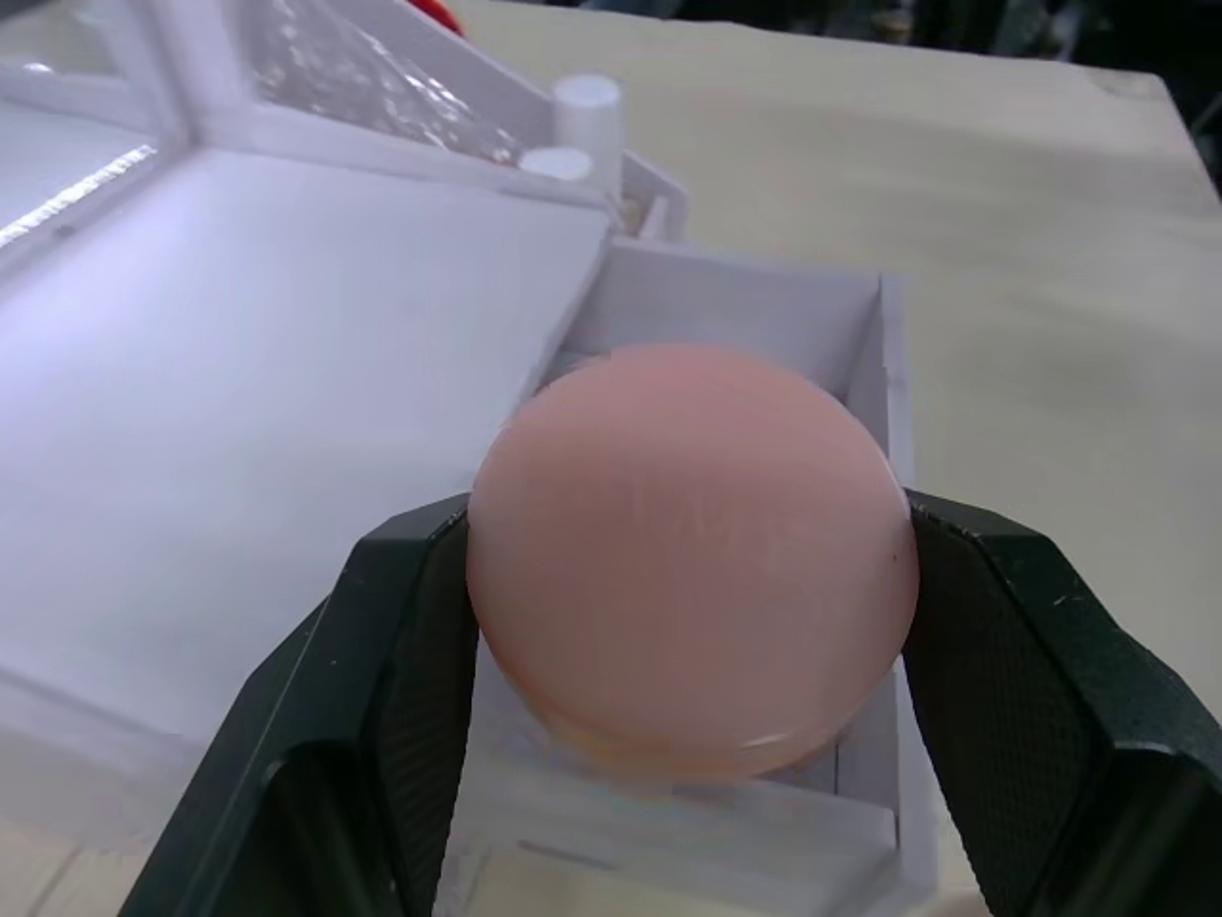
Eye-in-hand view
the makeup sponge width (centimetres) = 5.3
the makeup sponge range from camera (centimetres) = 8.5
